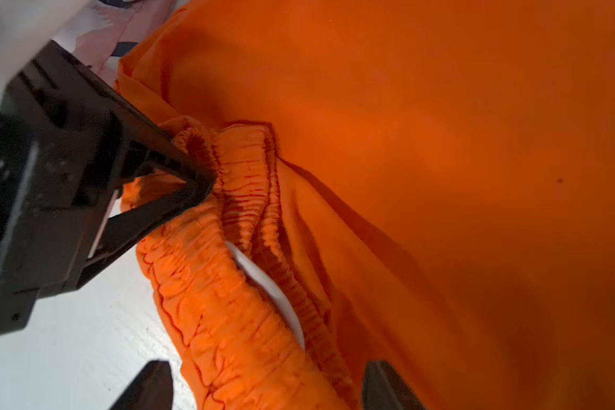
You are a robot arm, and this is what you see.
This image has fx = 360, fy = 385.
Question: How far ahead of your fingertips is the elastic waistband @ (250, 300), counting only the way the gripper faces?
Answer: Approx. 0.048 meters.

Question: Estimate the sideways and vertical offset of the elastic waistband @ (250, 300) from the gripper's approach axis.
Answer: 0.007 meters left and 0.021 meters down.

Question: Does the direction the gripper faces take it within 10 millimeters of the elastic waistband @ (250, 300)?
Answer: No.

